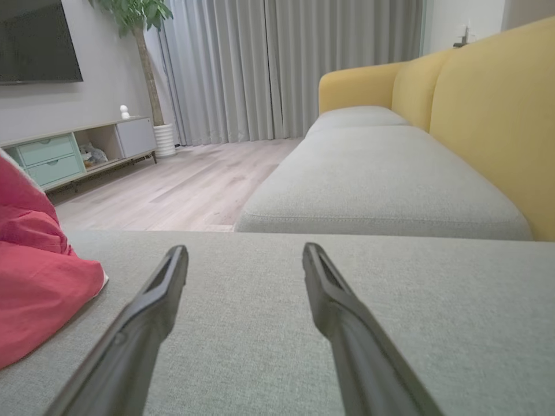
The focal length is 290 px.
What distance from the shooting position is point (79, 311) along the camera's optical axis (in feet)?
0.893

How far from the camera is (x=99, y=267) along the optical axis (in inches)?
11.73

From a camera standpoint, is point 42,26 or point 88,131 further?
point 88,131

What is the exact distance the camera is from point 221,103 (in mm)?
3645

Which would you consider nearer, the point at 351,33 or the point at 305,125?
the point at 351,33

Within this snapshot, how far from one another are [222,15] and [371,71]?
6.271ft

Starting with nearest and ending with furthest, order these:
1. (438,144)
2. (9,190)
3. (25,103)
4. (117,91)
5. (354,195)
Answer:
(9,190) → (354,195) → (438,144) → (25,103) → (117,91)

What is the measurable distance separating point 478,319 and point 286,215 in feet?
1.310

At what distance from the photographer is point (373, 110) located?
7.080 feet

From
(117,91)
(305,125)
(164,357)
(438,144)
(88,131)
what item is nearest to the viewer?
(164,357)

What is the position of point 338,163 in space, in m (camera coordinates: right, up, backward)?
(0.165, 0.120, -0.825)

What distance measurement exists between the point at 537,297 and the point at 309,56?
3.484 meters

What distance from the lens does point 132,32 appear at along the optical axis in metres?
3.045

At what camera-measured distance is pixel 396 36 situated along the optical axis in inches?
121.53

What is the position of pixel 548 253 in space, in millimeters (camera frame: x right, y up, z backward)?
(313, -53, -353)

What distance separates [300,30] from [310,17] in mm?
152

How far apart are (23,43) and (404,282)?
2.779m

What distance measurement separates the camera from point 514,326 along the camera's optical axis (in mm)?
236

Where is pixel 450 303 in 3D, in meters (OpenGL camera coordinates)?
(0.153, -0.085, -0.264)

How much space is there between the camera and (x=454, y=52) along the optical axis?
131.2 cm

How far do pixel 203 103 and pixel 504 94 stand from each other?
3.457 m

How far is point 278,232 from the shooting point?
24.24 inches

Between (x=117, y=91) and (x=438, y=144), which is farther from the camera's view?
(x=117, y=91)
